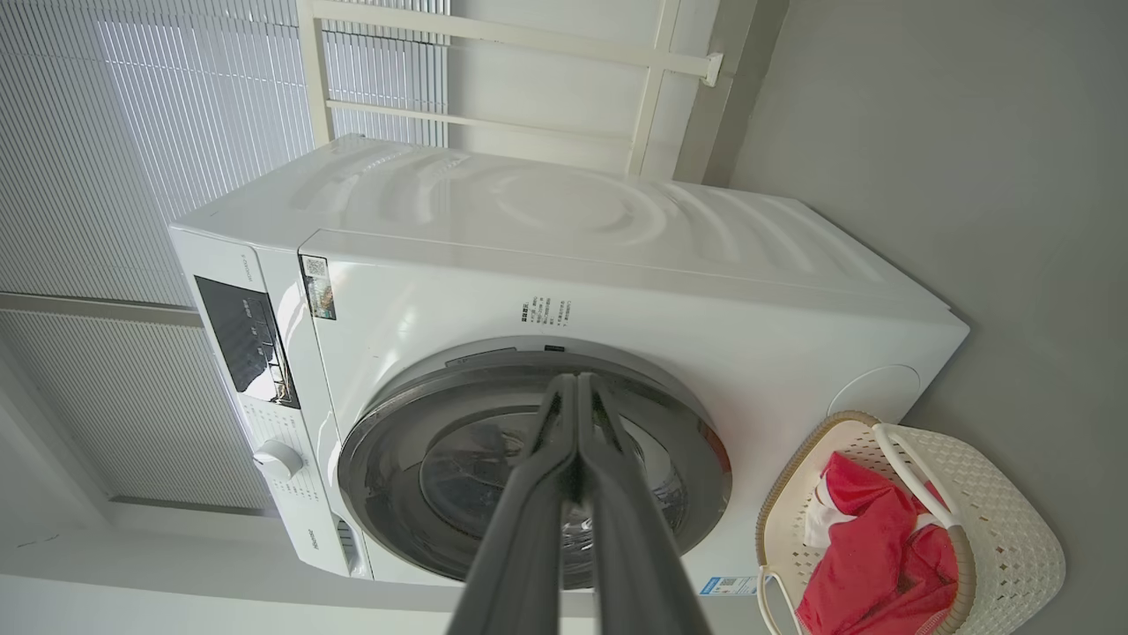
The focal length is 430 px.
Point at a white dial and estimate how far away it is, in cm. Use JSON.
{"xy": [277, 459], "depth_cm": 47.9}
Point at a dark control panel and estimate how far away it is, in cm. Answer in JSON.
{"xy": [242, 339], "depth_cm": 42.2}
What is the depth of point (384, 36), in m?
0.98
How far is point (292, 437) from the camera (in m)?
0.48
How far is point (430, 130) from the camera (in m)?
1.09
